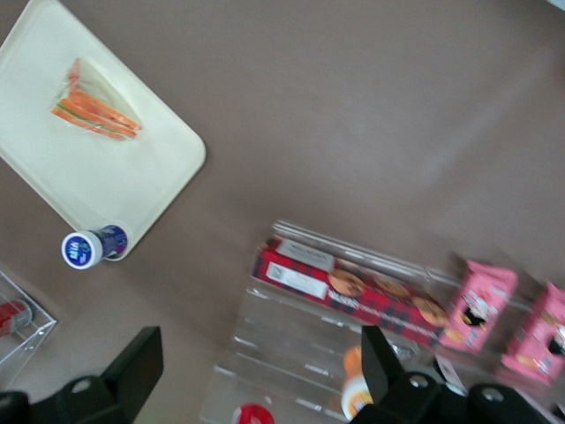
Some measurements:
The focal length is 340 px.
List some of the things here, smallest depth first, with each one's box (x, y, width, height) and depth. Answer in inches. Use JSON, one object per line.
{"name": "red plaid cookie box", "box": [252, 236, 195, 109], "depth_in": 15.7}
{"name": "pink snack packet", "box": [502, 282, 63, 102], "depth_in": 16.6}
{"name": "pink snack packet", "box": [440, 261, 78, 92], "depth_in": 16.6}
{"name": "bag of carrot sticks", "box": [51, 58, 90, 82], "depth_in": 18.2}
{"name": "clear plastic organizer", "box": [200, 284, 231, 140], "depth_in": 20.5}
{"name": "clear plastic container", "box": [200, 221, 365, 203], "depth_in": 20.5}
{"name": "white plastic tray", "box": [0, 0, 206, 254], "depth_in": 22.3}
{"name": "clear plastic organizer", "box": [0, 270, 56, 120], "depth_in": 22.6}

